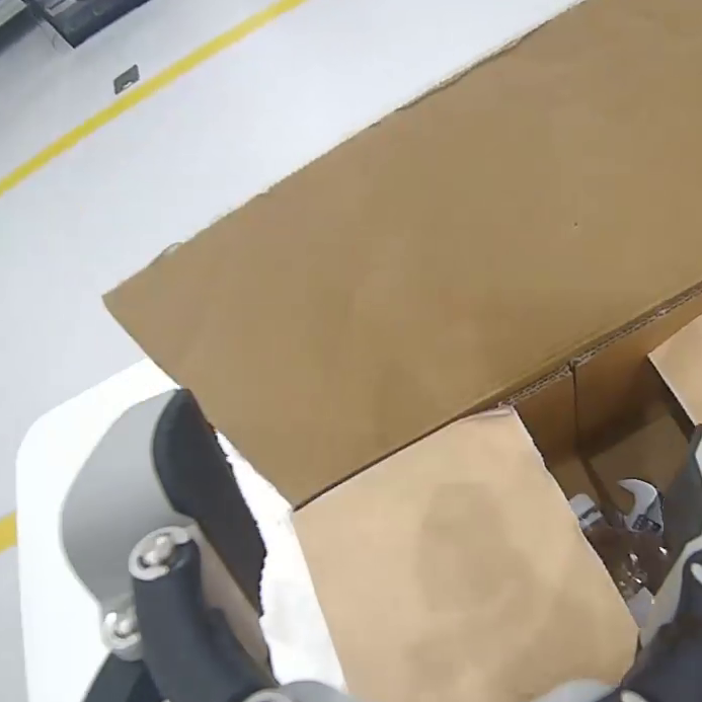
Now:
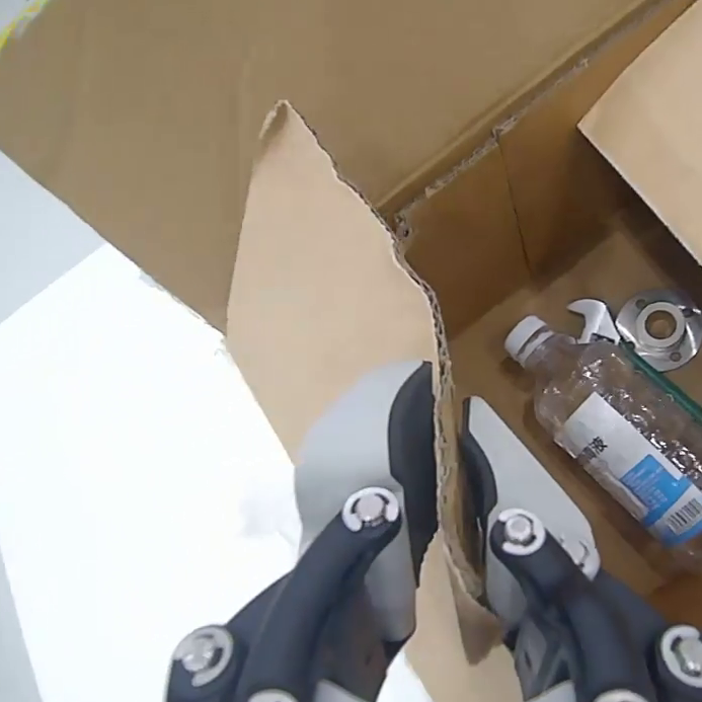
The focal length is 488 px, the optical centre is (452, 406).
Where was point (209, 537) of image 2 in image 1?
hidden
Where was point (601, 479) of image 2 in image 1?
hidden
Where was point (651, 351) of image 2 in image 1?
hidden
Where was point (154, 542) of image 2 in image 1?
hidden
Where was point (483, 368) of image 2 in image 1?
hidden
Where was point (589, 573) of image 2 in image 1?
on the gripper
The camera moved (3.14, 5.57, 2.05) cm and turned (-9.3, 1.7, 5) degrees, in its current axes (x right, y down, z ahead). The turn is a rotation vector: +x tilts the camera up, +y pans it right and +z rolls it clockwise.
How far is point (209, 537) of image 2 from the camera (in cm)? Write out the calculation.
Same point in image 1: hidden, so can't triangulate
Depth ≈ 39.6 cm
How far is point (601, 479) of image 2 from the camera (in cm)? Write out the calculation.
Same point in image 1: hidden, so can't triangulate
Depth ≈ 27.7 cm
